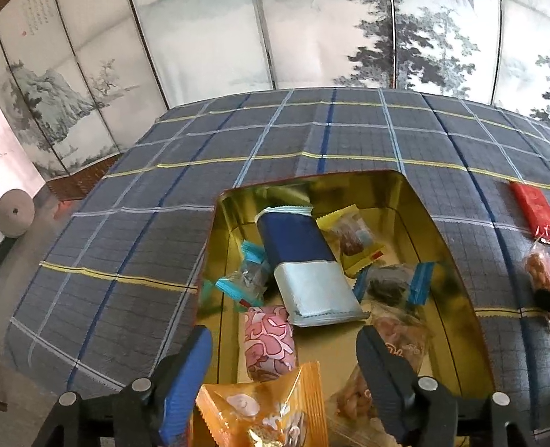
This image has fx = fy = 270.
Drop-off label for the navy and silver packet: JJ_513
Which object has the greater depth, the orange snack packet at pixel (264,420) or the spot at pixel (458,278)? It would be the spot at pixel (458,278).
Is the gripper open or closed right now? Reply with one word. Open
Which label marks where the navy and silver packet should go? It goes to JJ_513.
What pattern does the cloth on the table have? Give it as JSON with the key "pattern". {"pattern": "plaid"}
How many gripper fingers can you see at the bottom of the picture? There are two gripper fingers.
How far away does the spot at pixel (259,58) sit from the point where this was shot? About 38.8 inches.
